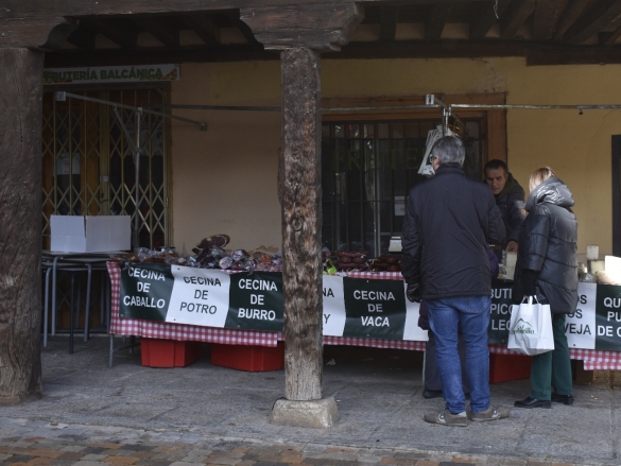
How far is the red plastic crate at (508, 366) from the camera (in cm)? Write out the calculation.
Opposite edges: (489, 368), (530, 368)
Real size ~ 34.3 cm
Size in pixels = 530 - 489 = 41 px
Focal length ~ 820 px
Distance = focal length * real size / size in pixels = 820 * 34.3 / 41 = 686.0 cm
